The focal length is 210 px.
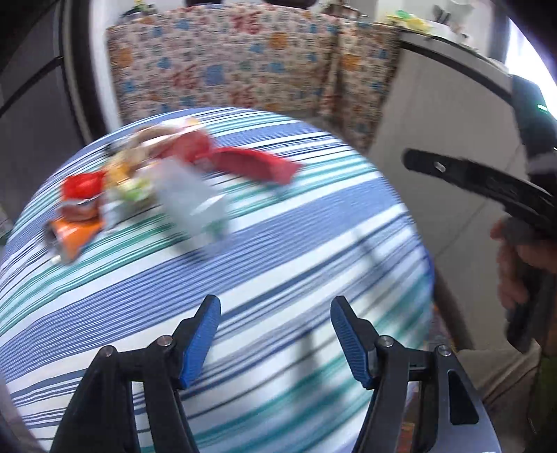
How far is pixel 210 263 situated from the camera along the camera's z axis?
0.17 m

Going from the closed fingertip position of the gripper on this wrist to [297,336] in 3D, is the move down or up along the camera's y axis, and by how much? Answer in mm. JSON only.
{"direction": "down", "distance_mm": 34}

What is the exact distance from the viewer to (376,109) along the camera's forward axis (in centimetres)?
66.3

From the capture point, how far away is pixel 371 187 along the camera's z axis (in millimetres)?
257

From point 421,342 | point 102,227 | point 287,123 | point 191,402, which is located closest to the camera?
point 191,402

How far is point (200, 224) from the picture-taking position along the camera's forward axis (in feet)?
0.46

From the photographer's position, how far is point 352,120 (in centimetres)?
80.0

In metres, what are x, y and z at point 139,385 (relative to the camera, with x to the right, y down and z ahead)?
(-0.097, 0.105, 0.105)

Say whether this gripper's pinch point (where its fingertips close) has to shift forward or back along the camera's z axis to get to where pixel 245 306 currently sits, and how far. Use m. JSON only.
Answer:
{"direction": "forward", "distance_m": 0.023}

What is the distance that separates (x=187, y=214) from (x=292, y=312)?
0.10 m

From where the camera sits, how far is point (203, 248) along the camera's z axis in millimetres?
175

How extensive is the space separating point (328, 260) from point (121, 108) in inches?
37.89

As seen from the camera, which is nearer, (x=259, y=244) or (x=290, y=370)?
(x=290, y=370)

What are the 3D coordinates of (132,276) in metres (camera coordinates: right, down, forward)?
(-0.125, 0.032, 0.158)

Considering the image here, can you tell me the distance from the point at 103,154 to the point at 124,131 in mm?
95

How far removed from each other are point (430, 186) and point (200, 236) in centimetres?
76.8

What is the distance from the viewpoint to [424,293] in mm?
167

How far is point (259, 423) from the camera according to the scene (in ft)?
0.34

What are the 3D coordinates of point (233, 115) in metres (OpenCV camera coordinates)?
(-0.079, -0.247, 0.366)

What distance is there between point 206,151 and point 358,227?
0.589 feet

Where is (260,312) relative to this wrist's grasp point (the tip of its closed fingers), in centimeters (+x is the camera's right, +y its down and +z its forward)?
(-0.9, 1.8, 2.2)

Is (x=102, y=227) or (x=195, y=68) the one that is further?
(x=195, y=68)

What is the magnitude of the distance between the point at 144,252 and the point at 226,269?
8.3cm

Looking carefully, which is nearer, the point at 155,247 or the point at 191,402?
the point at 191,402

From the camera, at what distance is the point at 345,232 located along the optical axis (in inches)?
8.07

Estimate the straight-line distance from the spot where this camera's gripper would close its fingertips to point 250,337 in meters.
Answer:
0.04

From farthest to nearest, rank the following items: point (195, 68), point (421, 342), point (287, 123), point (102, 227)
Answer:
point (195, 68) → point (287, 123) → point (102, 227) → point (421, 342)
